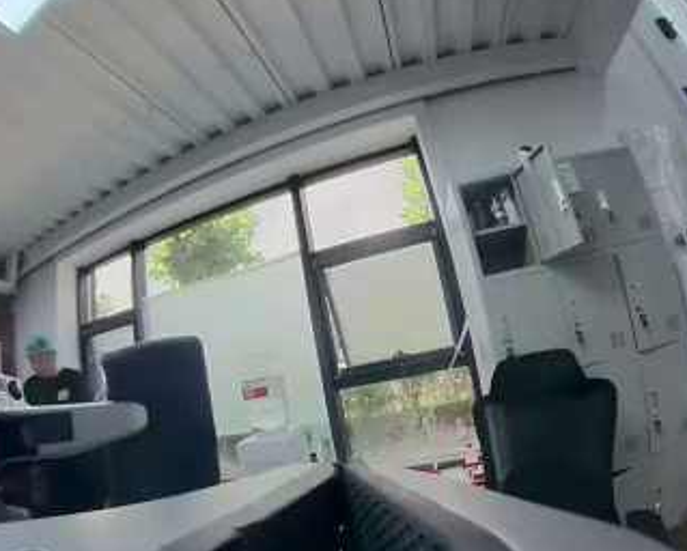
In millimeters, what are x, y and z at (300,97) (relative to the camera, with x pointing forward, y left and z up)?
(2159, 297, 1254)

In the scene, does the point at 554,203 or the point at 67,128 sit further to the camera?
the point at 67,128

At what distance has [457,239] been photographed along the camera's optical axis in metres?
1.65

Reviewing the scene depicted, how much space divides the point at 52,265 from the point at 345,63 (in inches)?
135.58

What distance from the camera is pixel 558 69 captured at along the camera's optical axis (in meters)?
1.89

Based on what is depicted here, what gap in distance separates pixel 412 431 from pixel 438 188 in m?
1.57

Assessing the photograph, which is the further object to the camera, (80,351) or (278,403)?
(80,351)

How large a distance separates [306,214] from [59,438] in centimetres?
235.4

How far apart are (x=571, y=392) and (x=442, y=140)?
5.357 ft

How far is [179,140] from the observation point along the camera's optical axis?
7.419 feet

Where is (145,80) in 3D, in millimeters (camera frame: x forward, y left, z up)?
(1686, 1202, 1220)

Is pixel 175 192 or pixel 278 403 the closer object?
pixel 278 403

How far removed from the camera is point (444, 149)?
6.499 feet

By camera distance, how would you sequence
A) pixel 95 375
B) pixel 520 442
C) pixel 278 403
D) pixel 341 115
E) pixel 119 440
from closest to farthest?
1. pixel 119 440
2. pixel 520 442
3. pixel 278 403
4. pixel 341 115
5. pixel 95 375

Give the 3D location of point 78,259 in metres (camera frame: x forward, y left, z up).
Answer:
(2.869, 2.766, 0.215)

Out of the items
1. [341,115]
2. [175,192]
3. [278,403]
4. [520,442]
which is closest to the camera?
[520,442]

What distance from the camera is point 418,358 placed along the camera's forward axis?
2000 mm

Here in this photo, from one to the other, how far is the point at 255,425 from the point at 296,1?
91.34 inches

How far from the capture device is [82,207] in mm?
2626

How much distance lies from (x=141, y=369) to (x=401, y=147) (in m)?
2.46

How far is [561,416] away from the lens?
100.6 cm

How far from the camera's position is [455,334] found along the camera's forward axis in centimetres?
207.6

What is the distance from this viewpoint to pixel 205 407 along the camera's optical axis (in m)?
0.21
